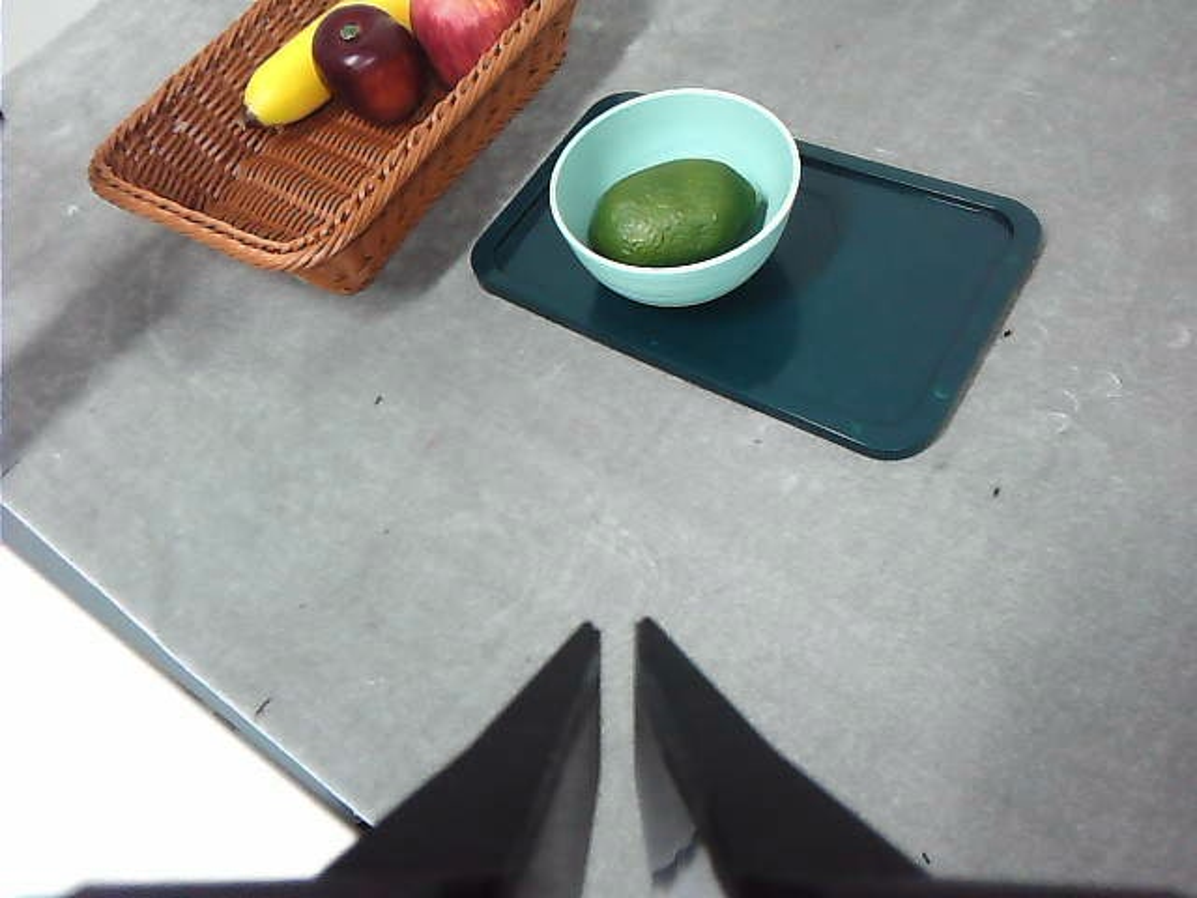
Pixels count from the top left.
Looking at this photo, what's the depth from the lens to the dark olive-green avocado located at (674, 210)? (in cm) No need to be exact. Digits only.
40
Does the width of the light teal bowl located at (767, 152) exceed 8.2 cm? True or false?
true
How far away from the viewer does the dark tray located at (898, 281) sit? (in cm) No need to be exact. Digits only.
42
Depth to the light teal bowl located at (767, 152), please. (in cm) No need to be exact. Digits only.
41
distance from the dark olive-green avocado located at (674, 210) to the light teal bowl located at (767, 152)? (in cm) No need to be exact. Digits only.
6
